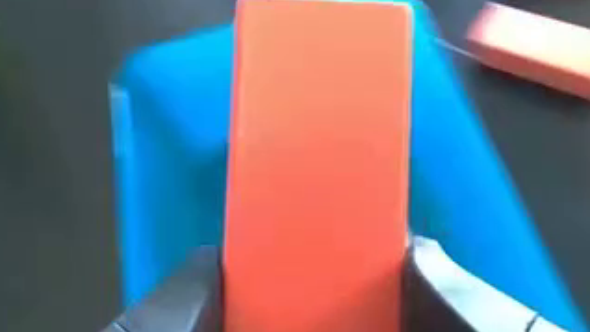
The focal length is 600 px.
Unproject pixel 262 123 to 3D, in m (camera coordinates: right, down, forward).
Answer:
(-0.006, -0.007, 0.100)

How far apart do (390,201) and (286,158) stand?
0.060 feet

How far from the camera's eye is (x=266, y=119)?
0.327 ft

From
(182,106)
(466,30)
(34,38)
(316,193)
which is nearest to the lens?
(316,193)

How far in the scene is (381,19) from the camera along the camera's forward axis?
0.333 ft

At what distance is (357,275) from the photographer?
97 millimetres

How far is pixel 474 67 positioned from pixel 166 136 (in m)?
0.158

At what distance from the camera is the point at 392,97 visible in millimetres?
100

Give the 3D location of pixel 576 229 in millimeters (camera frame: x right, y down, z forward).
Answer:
(116, 26, 257)

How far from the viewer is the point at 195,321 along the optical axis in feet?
0.242

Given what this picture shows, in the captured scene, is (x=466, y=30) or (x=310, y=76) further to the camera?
(x=466, y=30)

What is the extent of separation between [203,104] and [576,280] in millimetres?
173

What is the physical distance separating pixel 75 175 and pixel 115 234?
0.046 meters

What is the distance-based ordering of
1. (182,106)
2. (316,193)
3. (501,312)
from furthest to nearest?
(182,106)
(316,193)
(501,312)

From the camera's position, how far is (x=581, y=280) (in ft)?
0.803

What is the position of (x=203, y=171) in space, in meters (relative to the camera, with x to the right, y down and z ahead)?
(-0.045, 0.003, 0.291)

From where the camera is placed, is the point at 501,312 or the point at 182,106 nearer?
the point at 501,312

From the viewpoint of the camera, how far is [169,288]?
84 millimetres

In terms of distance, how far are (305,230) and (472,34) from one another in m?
0.256

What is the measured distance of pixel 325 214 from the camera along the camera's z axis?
98 millimetres

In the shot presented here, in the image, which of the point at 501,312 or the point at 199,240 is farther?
the point at 199,240

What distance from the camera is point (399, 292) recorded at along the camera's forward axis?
3.83 inches
